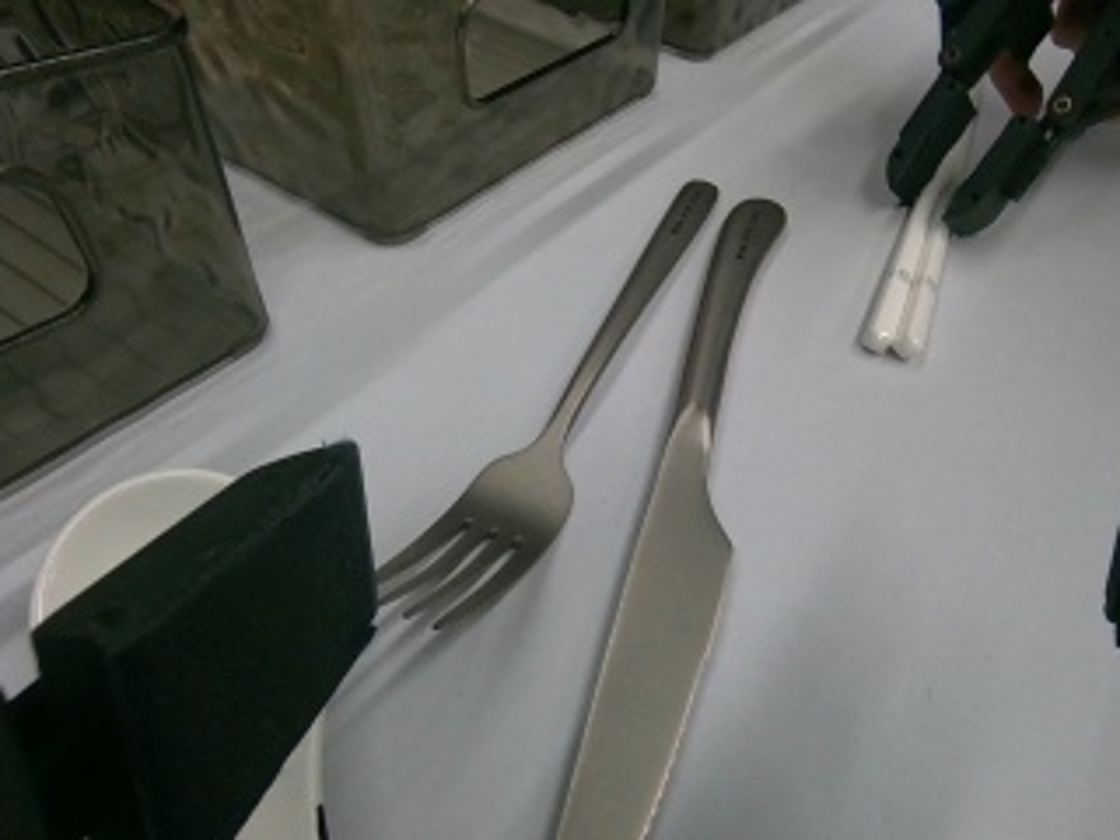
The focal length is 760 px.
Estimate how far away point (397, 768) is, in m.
0.133
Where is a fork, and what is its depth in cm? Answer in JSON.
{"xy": [484, 544], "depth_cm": 16.3}
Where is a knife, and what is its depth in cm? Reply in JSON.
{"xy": [663, 624], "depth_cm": 15.6}
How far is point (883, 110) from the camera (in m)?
0.326
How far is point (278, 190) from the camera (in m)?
0.237
